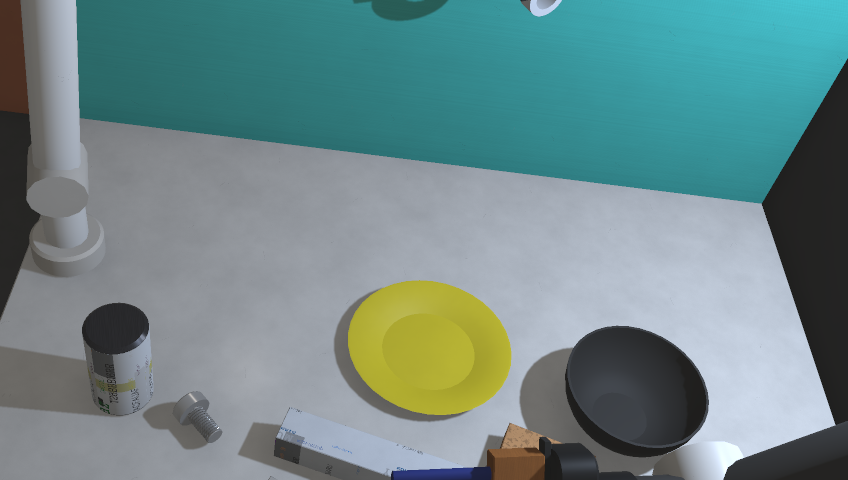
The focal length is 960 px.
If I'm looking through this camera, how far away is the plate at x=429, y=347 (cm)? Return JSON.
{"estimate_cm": 118.1}

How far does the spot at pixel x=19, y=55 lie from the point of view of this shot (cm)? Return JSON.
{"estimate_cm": 255.5}

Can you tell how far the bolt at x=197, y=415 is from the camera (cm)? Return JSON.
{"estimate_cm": 103.8}

